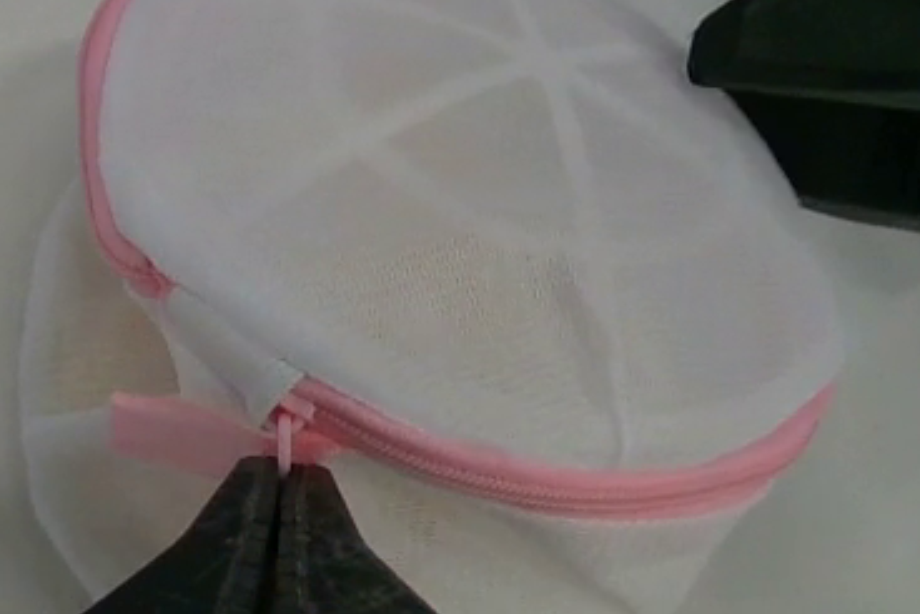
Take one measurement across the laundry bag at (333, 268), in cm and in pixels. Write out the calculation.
Real span ~ 17.5 cm
Edge pixels: (46, 231), (834, 333)
Apparent span = sqrt((834 - 46)**2 + (333 - 231)**2) = 795 px
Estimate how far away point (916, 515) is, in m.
0.404
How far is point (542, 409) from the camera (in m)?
0.158
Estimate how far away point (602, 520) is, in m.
0.158
